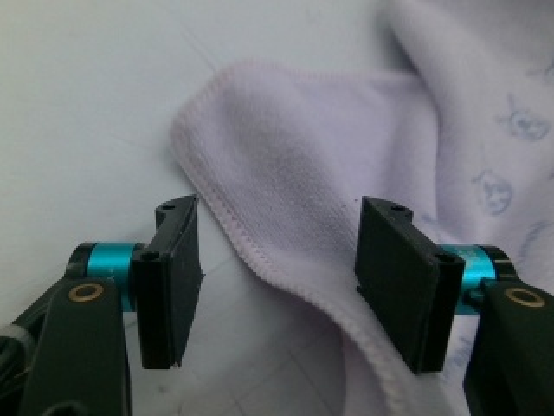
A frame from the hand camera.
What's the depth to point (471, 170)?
15.4 cm.
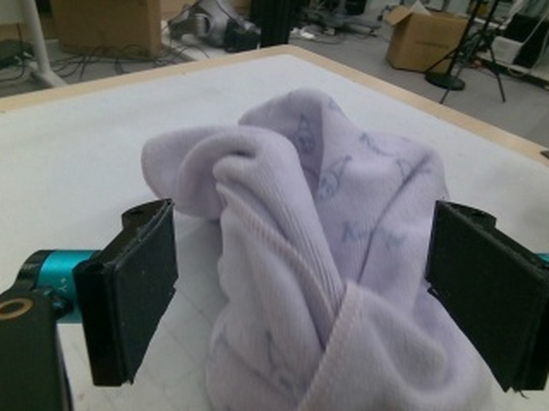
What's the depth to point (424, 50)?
252.1 cm.
